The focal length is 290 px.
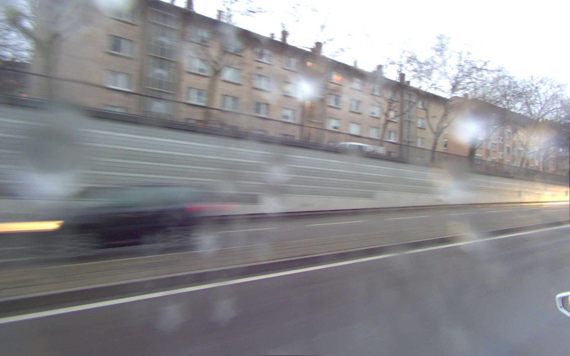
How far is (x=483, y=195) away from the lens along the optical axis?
25554 mm

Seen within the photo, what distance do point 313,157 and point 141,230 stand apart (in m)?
11.5

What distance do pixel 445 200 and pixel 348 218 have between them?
10150 millimetres

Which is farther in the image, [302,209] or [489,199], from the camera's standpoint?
[489,199]

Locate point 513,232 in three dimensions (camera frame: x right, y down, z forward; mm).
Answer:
(6597, 1457, 8518)

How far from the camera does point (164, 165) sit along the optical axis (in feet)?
40.9

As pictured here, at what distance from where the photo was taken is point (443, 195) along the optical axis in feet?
74.3

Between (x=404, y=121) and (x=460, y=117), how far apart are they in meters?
17.8

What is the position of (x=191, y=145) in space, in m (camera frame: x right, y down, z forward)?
(-4.29, -1.49, 13.06)

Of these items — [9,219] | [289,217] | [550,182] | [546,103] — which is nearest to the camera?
[9,219]

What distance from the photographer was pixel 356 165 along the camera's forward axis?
18106 millimetres

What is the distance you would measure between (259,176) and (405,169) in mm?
11243

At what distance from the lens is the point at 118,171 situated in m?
11.6

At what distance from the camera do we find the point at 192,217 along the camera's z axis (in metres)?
6.66

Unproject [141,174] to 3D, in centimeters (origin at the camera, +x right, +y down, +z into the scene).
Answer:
(-599, -22, 1203)

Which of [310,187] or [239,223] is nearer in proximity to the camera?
[239,223]

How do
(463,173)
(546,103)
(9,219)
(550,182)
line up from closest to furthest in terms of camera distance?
(9,219) → (463,173) → (550,182) → (546,103)

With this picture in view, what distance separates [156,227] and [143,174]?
673cm

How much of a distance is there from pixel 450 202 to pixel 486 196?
211 inches

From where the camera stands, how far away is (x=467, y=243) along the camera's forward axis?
721 centimetres

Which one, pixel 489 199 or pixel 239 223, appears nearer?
pixel 239 223

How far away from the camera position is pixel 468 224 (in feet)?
28.9

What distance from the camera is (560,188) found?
113 feet
